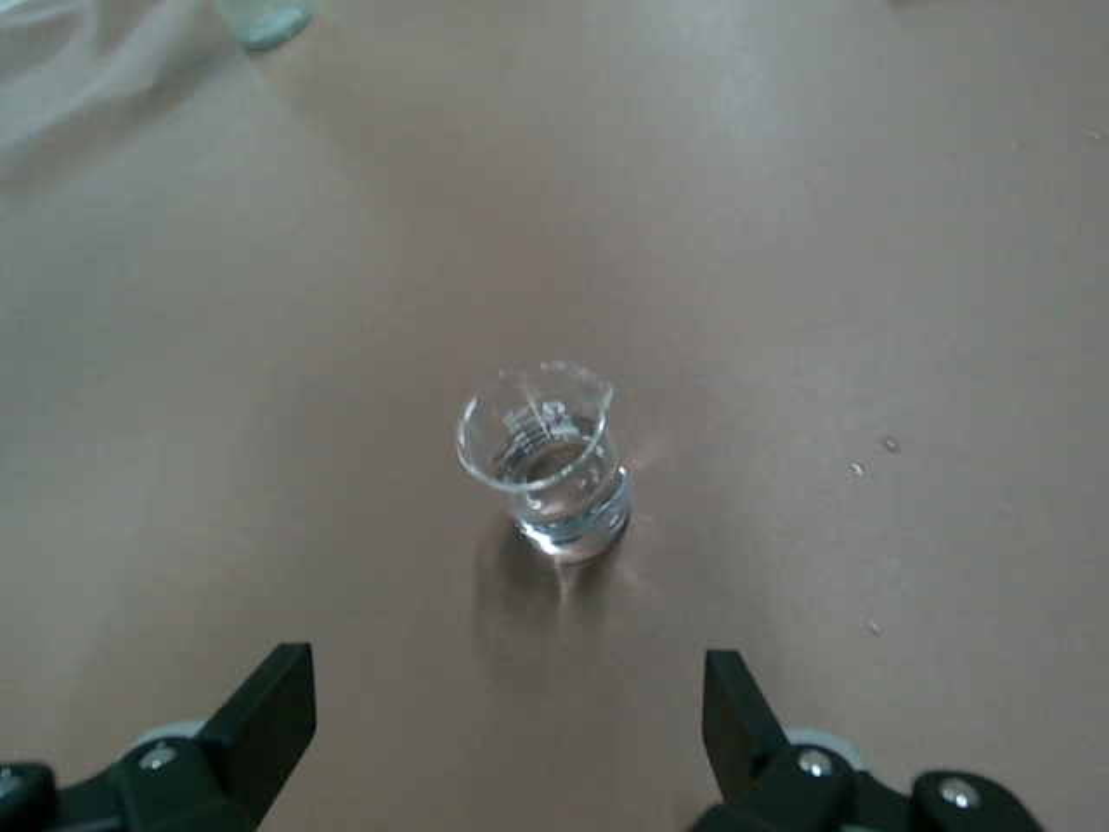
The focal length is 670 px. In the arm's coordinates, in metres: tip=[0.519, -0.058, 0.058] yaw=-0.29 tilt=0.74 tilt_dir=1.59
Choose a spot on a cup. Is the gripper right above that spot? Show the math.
Cup: pixel (532, 441)
Spot straight below the gripper: (577, 707)
Error right in the image ≈ -0.006 m
Error up in the image ≈ 0.083 m
Image right, in the arm's axes = (cos(yaw), sin(yaw)) = (cos(-0.29), sin(-0.29)) = (0.958, -0.286)
Image up, in the arm's axes = (-sin(yaw), cos(yaw)) = (0.286, 0.958)
Move = error right * image right + error up * image up = -0.006 * (0.958, -0.286) + 0.083 * (0.286, 0.958) = (0.018, 0.081) m
Target = tip + move = (0.519, -0.058) + (0.018, 0.081) = (0.537, 0.023) m
Distance to move = sqrt(0.018^2 + 0.081^2) = 0.083 m
Lined up (within 0.02 m)? 0.083 >= 0.02, so no
